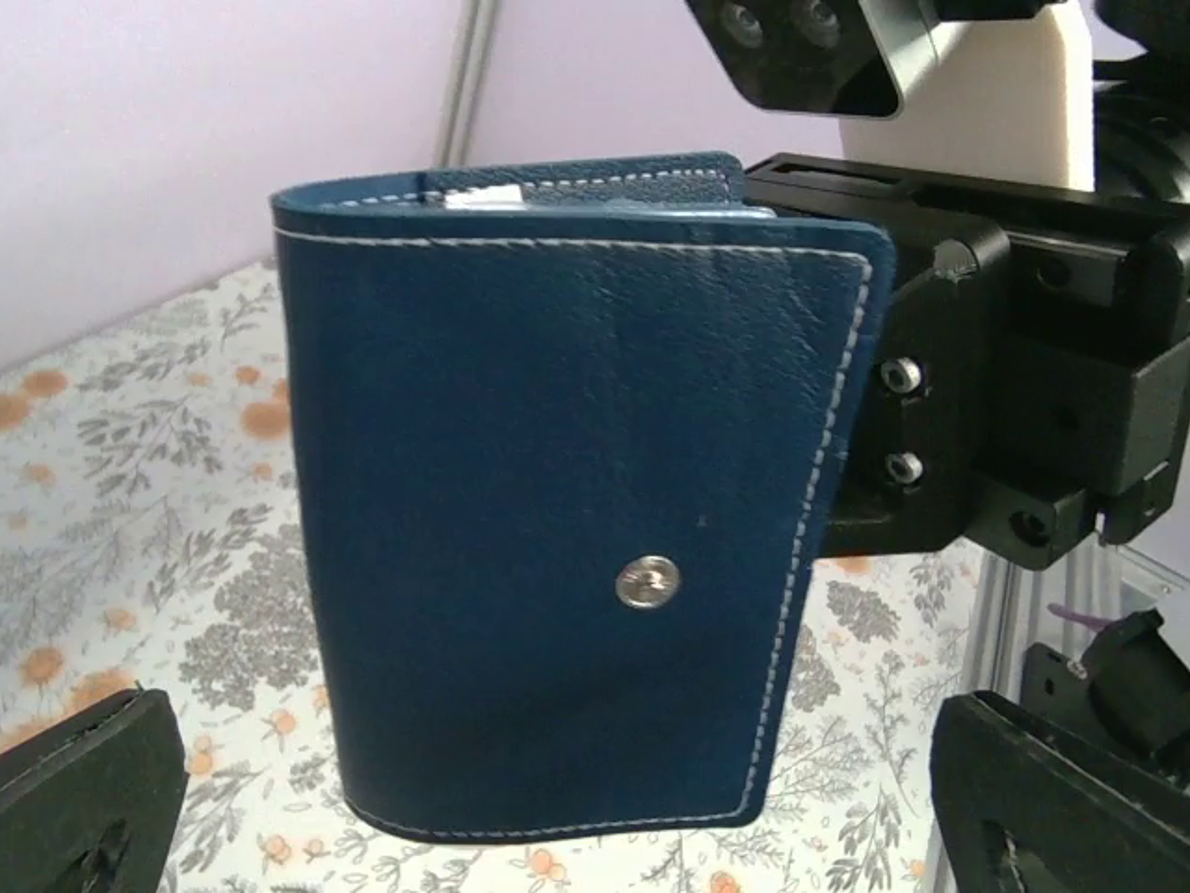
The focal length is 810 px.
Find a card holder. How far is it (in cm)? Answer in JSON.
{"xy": [581, 361], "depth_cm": 9.9}
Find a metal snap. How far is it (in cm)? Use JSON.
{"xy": [651, 577], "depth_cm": 11.5}
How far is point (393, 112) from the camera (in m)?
0.82
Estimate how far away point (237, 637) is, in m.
0.48
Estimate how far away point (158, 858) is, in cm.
9.2
